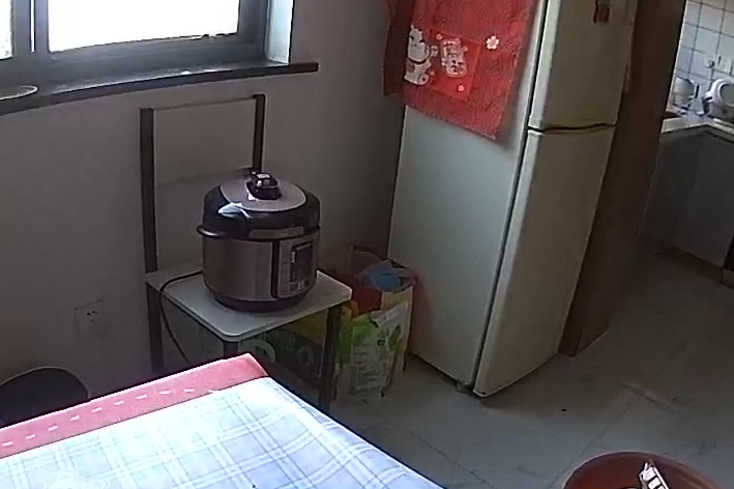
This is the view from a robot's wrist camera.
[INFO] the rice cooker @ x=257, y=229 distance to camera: 4.5 feet
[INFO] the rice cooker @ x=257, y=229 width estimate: 0.9 feet
